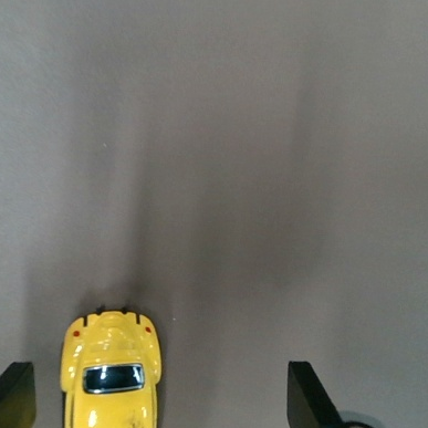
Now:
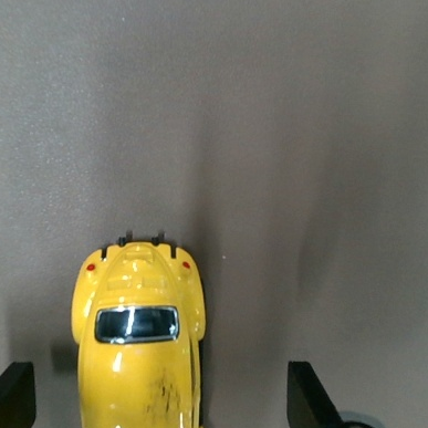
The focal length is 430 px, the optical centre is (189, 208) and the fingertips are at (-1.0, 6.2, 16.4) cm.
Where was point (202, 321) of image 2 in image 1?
[159, 372]
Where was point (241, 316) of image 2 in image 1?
[187, 364]
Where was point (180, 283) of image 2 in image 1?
[144, 344]
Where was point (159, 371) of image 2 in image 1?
[129, 413]
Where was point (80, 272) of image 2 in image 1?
[67, 337]
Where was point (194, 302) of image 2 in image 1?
[153, 358]
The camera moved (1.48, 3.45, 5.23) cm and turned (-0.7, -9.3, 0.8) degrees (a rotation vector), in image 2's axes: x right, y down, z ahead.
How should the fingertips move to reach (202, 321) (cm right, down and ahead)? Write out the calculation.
Same point in image 1: (159, 372)
Lens distortion: small
Corrected for the turn = (159, 372) rotated by (0.7, 9.3, -0.8) degrees = (231, 366)
Parallax in y = 366 - 321 = 45 px
Pixels from centre = 366 - 208 = 158 px
Depth = (focal length · move down - pixels from centre · move ahead) / parallax = (430 · 3.45 - 158 · 5.23) / 45 = (1483.5 - 826.34) / 45 = 657.16 / 45 = 14.6 cm
Right of the camera = (x - centre x) · depth / focal length = (202 - 189) · 14.6 / 430 = 0.4 cm
Down from the camera = (y - centre y) · depth / focal length = (321 - 208) · 14.6 / 430 = 3.8 cm
Offset = (right, down, depth) - fingertips = (0.4, 3.8, 14.6) - (-1.0, 6.2, 16.4) = (1.4, -2.4, -1.8) cm
Would closing now pinch that exact spot? no
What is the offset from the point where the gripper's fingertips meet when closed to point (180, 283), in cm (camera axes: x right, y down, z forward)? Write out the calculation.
Same point in image 1: (144, 344)
Lens distortion: small
Corrected for the turn = (144, 344) rotated by (0.7, 9.3, -0.8) degrees = (216, 338)
Parallax in y = 338 - 283 = 55 px
Pixels from centre = 338 - 208 = 130 px
Depth = (focal length · move down - pixels from centre · move ahead) / parallax = (430 · 3.45 - 130 · 5.23) / 55 = (1483.5 - 679.9) / 55 = 803.6 / 55 = 14.6 cm
Right of the camera = (x - centre x) · depth / focal length = (180 - 189) · 14.6 / 430 = -0.3 cm
Down from the camera = (y - centre y) · depth / focal length = (283 - 208) · 14.6 / 430 = 2.5 cm
Offset = (right, down, depth) - fingertips = (-0.3, 2.5, 14.6) - (-1.0, 6.2, 16.4) = (0.7, -3.7, -1.8) cm
Would closing now pinch that exact spot? no
